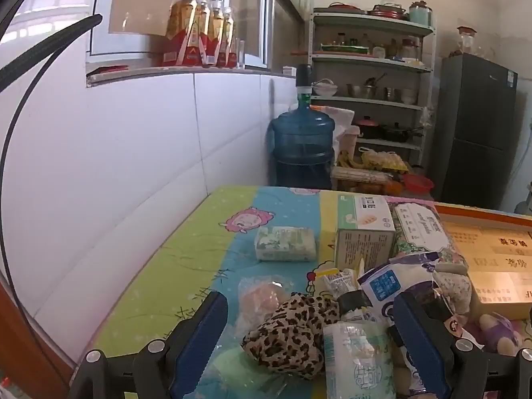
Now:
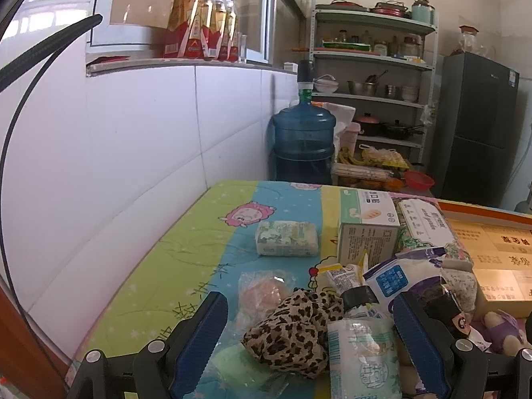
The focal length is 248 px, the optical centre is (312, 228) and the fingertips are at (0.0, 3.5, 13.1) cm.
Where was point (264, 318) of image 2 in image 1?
[262, 321]
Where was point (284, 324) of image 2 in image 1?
[281, 327]
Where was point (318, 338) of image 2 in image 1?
[314, 341]
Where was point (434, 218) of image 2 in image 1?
[430, 222]
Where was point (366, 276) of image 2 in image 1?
[360, 281]
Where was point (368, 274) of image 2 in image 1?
[361, 279]
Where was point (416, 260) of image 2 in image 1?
[409, 265]
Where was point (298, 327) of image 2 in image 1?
[294, 330]
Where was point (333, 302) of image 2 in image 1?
[329, 306]
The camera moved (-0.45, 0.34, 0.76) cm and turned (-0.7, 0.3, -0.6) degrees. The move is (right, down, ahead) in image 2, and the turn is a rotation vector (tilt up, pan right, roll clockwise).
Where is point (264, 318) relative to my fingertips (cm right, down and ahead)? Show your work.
Match in image 1: (262, 321)
Lens distortion: small
Corrected for the turn = (262, 321) rotated by (0.7, -0.3, 0.6) degrees = (260, 317)
Shift in x = 260 − 264 = -4 px, too small to triangulate
Depth by eye ≈ 20.2 cm
Right of the camera ≈ -4.2 cm
Down from the camera ≈ 7.8 cm
Offset = (right, down, depth) − fingertips = (-4.2, 7.8, 20.2) − (0.0, 3.5, 13.1) = (-4.2, 4.3, 7.1) cm
Between the fingers? no
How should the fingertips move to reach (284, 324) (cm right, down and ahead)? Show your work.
Match in image 1: (281, 327)
Lens distortion: small
Corrected for the turn = (281, 327) rotated by (0.7, -0.3, 0.6) degrees = (279, 323)
Shift in x = 279 − 284 = -5 px, too small to triangulate
Depth by eye ≈ 15.7 cm
Right of the camera ≈ -1.9 cm
Down from the camera ≈ 6.4 cm
Offset = (right, down, depth) − fingertips = (-1.9, 6.4, 15.7) − (0.0, 3.5, 13.1) = (-1.9, 2.9, 2.6) cm
Between the fingers? no
